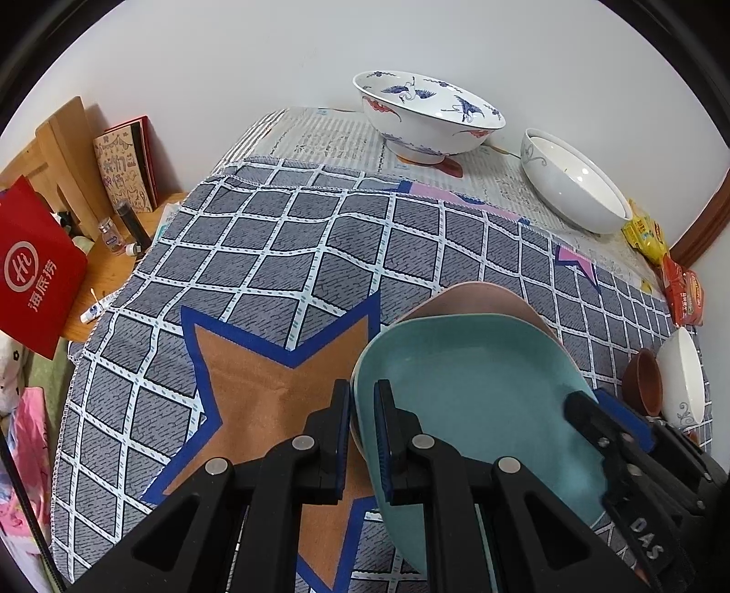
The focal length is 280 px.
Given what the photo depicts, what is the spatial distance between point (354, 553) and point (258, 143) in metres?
0.395

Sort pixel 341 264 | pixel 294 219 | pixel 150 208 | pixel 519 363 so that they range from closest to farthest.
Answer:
1. pixel 519 363
2. pixel 341 264
3. pixel 294 219
4. pixel 150 208

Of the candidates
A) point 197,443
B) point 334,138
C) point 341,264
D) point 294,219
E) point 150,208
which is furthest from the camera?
point 150,208

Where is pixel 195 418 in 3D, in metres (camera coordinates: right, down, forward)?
(-0.090, 0.055, 0.127)

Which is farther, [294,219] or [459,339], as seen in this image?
[294,219]

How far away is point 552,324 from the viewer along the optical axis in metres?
0.201

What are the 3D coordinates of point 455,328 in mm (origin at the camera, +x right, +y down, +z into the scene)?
(51, 6, 143)

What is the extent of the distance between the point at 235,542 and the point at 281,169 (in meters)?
0.292

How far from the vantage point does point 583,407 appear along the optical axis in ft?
0.361

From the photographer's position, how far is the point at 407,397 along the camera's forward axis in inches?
5.22

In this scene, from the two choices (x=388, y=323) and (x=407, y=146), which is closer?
(x=388, y=323)

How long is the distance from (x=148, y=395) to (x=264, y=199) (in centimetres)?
18.3

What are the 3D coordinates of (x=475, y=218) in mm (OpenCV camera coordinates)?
(101, -87, 221)

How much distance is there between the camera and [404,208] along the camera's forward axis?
21.3 centimetres

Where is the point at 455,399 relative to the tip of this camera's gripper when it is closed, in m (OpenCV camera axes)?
(0.049, 0.007, 0.004)

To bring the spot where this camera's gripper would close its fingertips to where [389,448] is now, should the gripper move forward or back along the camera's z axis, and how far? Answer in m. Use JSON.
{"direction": "back", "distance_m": 0.055}

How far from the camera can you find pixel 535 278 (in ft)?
0.725

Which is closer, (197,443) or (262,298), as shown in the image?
(197,443)

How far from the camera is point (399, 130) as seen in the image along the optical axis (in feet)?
0.757

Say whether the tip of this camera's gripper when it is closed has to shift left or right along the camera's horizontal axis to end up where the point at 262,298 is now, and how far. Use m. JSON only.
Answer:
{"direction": "left", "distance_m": 0.058}

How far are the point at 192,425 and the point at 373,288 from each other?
0.462ft

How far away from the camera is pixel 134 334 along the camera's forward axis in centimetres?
13.6

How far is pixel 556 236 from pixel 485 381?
221 mm

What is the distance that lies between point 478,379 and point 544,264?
0.169 meters

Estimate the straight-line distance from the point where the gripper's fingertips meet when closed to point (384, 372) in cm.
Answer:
1.5

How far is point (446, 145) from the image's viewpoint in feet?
0.774

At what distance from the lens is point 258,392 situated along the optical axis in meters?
0.139
